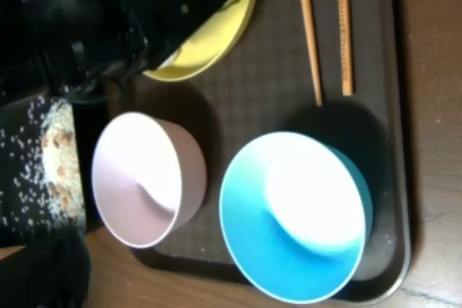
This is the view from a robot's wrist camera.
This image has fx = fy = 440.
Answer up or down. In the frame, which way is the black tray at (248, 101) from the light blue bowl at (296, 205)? up
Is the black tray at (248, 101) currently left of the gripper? yep
